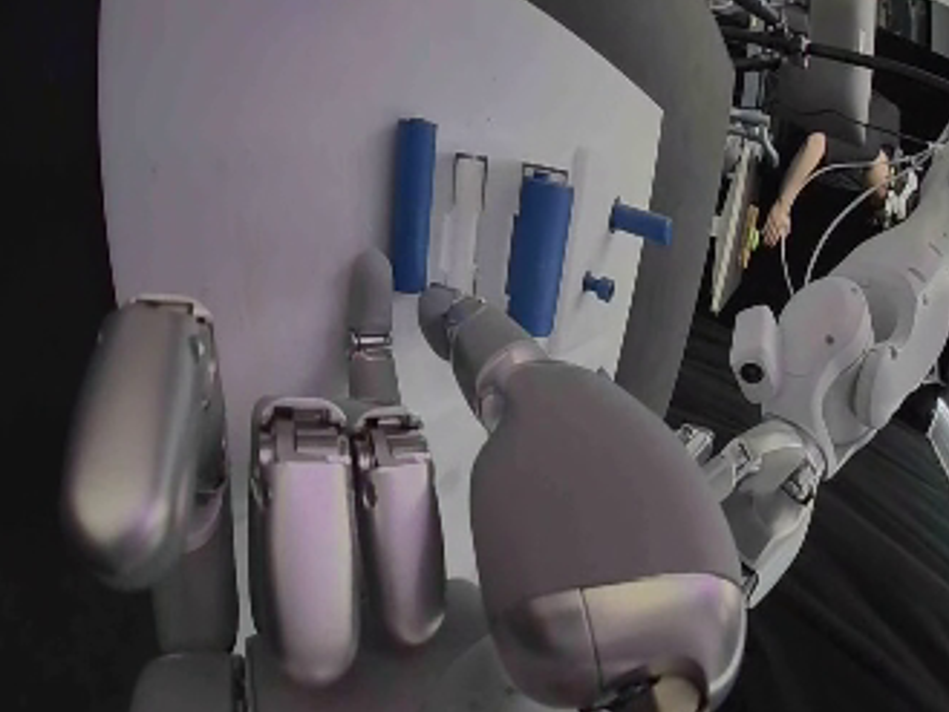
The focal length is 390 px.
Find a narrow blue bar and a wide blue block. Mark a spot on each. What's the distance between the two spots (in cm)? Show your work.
Narrow blue bar: pixel (413, 200), depth ~ 13.3 cm
Wide blue block: pixel (543, 246), depth ~ 16.2 cm
Offset in the image plane ~ 5.4 cm
Depth offset = 16.2 - 13.3 = 2.9 cm
Total distance = sqrt(offset in the image plane**2 + depth offset**2) = sqrt(5.4**2 + 2.9**2) = 6.1 cm
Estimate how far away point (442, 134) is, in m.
0.145
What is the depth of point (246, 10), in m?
0.084
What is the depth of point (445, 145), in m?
0.148
